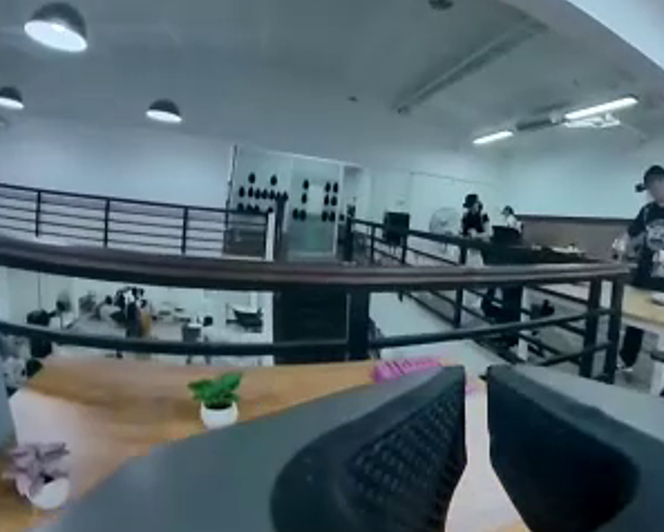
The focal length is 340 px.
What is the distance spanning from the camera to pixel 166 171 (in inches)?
234.76

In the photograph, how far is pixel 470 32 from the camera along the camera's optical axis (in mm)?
3124

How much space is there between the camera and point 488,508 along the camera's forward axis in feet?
1.161

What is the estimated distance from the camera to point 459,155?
5.383m

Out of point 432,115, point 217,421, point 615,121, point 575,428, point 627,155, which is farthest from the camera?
point 432,115

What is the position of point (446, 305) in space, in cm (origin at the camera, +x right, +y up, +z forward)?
(108.2, -41.1, 322.8)

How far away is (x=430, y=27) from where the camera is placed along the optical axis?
3.245 metres

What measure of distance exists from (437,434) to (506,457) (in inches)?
0.96

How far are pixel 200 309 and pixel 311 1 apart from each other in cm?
467.8

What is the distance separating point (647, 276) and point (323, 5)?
424.1 cm

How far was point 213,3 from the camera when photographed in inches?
139.78

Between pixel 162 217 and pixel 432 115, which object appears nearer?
pixel 432 115

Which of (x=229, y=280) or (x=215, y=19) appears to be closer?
(x=229, y=280)

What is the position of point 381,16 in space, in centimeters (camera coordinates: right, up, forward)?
(35.2, 282.7, 328.0)

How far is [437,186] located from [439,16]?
2988 mm

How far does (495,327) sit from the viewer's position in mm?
1162

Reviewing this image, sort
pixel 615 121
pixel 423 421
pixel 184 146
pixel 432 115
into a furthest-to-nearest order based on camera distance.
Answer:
pixel 184 146
pixel 432 115
pixel 615 121
pixel 423 421

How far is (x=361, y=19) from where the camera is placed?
3.403 m

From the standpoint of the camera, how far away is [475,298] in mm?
2923

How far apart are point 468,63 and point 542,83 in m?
1.310

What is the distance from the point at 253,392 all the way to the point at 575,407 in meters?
0.768

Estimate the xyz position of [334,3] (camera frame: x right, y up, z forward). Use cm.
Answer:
(-20.2, 284.7, 320.3)

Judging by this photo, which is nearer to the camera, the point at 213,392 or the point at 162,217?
the point at 213,392
